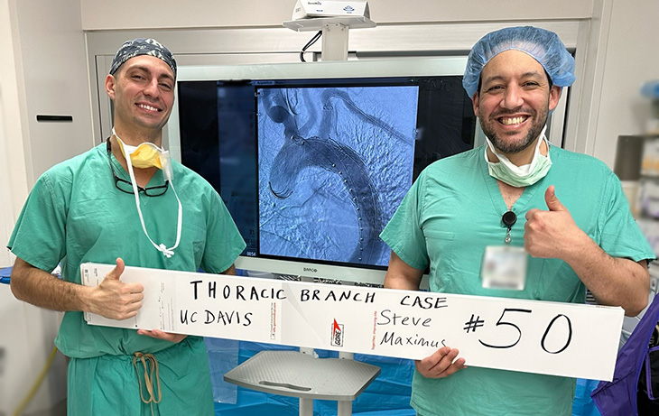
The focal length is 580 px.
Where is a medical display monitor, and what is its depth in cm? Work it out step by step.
Location: (320, 152)
Edge pixels: (184, 163), (474, 131)
Size in pixels = √((474 - 184)² + (163 - 131)²) = 292 px
Real size ≈ 92.0 cm
Depth = focal length · real size / size in pixels = 580 · 92.0 / 292 = 182.7 cm
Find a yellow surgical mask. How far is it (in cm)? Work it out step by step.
Location: (149, 161)
Edge pixels: (114, 127), (173, 254)
Size in pixels = √((173 - 114)² + (254 - 127)²) = 140 px
Real size ≈ 36.4 cm
Depth = focal length · real size / size in pixels = 580 · 36.4 / 140 = 150.8 cm
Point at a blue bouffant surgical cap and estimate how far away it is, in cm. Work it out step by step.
Location: (524, 43)
Edge pixels: (468, 56), (571, 55)
Size in pixels = √((571 - 468)² + (56 - 55)²) = 103 px
Real size ≈ 23.3 cm
Depth = focal length · real size / size in pixels = 580 · 23.3 / 103 = 131.2 cm
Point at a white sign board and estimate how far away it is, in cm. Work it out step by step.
Location: (375, 322)
Edge pixels: (86, 281), (614, 345)
Size in pixels = √((614 - 86)² + (345 - 281)²) = 532 px
Real size ≈ 124.8 cm
Depth = focal length · real size / size in pixels = 580 · 124.8 / 532 = 136.1 cm
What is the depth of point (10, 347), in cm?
208.8
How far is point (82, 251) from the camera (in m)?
1.499
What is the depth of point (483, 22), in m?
2.523
